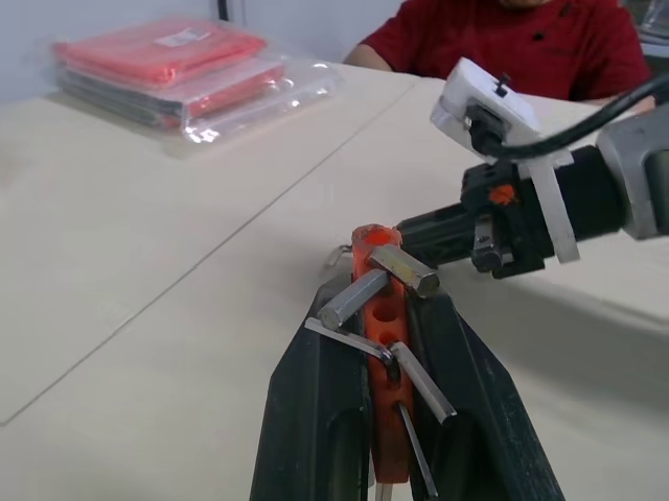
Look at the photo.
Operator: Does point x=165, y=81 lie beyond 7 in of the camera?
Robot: Yes
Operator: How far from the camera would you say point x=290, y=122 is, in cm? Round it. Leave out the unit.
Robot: 46
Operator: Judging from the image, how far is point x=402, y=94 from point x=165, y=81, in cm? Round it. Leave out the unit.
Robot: 31
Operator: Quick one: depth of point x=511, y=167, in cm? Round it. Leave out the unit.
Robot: 19
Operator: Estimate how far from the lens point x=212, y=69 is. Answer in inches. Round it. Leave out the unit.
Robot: 18
